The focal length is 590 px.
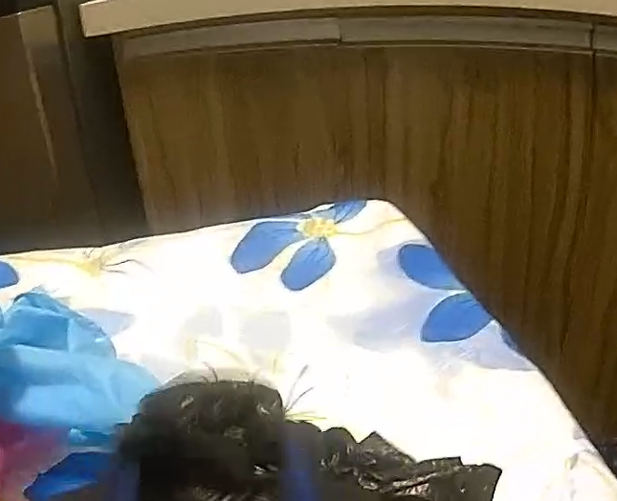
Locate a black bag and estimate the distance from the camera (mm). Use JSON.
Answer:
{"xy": [216, 496], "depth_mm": 102}

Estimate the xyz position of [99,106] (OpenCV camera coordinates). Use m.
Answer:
(-0.280, -0.202, 0.762)

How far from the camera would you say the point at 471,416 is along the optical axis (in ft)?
0.666

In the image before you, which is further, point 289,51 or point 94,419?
point 289,51

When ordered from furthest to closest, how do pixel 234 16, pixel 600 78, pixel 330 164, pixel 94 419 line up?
pixel 330 164, pixel 234 16, pixel 600 78, pixel 94 419

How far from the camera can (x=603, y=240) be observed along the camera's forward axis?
0.660 m

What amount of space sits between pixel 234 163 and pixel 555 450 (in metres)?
0.640

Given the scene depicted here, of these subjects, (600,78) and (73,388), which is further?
(600,78)

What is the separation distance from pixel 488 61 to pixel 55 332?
0.569 m

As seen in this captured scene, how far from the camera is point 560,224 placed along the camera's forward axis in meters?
0.670

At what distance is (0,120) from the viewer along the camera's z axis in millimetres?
685

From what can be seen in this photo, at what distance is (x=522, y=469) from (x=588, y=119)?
542mm

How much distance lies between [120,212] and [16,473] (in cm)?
69.4

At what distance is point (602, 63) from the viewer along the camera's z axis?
575mm

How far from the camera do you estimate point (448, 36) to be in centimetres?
61.9

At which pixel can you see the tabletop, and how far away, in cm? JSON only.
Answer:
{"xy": [407, 344], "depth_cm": 24.4}

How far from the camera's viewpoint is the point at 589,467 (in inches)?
6.76

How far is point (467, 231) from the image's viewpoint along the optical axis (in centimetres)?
71.2

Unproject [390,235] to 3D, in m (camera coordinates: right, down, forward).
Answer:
(0.045, -0.008, 0.325)
